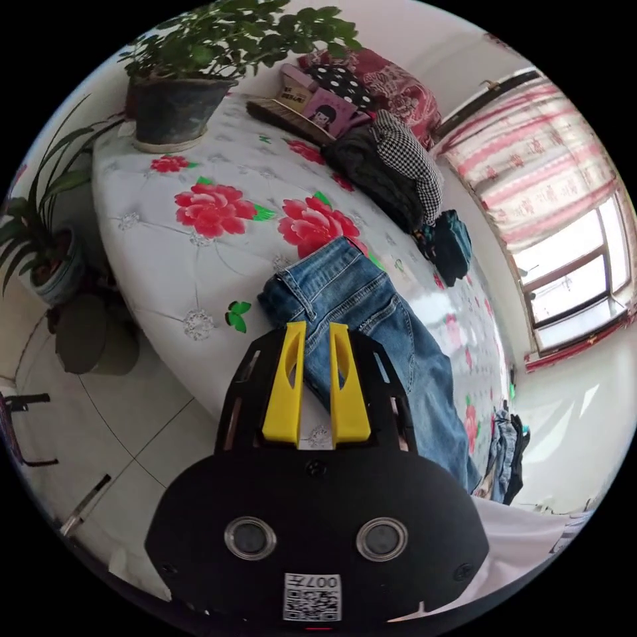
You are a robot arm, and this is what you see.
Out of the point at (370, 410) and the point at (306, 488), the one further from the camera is the point at (370, 410).
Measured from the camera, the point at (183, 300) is 18.2 cm away.
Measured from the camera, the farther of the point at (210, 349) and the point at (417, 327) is the point at (417, 327).
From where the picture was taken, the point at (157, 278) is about 17.1 cm away.
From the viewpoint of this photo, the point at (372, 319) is 27.6 cm away.
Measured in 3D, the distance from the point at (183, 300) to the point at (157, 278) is 4.8 cm.
